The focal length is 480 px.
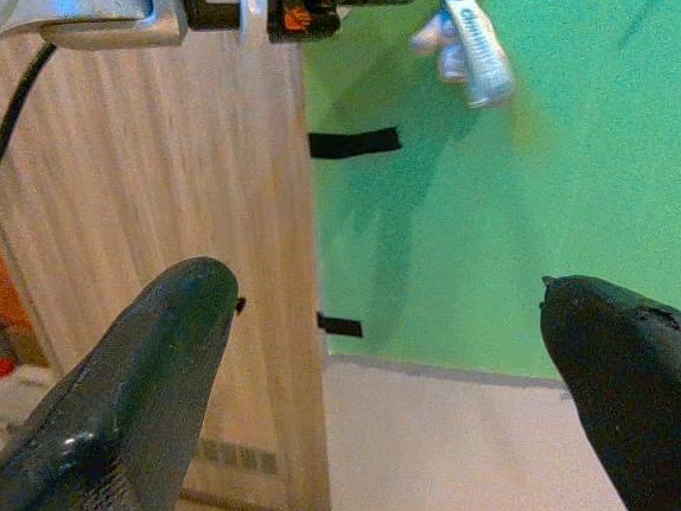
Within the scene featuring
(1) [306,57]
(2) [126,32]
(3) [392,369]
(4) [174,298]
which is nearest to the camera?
(4) [174,298]

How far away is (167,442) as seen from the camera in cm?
7.0

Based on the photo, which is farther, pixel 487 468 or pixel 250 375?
pixel 250 375

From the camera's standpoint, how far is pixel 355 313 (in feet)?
1.21

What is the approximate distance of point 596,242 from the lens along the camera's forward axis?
296 millimetres

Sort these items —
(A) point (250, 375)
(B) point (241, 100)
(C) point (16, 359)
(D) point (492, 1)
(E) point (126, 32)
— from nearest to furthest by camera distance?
(E) point (126, 32), (D) point (492, 1), (B) point (241, 100), (A) point (250, 375), (C) point (16, 359)

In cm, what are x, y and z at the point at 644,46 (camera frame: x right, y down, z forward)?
(15.7, -10.8, 24.1)

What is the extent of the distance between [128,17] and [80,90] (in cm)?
47.2

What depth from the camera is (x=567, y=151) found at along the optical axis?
27.4 centimetres

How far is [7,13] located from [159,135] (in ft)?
1.38

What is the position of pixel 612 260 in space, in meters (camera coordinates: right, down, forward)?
(0.172, 0.003, 0.299)

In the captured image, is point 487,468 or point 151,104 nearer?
point 487,468

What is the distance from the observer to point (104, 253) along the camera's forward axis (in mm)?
697

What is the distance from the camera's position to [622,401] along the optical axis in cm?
7.6

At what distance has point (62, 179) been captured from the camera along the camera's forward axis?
2.168 ft

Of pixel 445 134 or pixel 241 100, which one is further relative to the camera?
pixel 241 100

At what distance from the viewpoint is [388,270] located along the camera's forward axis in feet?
1.13

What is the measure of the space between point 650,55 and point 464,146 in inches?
4.09

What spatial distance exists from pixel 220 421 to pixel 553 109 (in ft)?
2.30

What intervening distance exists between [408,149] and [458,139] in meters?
0.03

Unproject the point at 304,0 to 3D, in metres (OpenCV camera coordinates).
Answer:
(-0.015, -0.103, 0.192)

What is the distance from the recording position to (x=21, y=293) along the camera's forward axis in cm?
81.3

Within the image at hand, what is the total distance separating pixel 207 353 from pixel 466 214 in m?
0.25
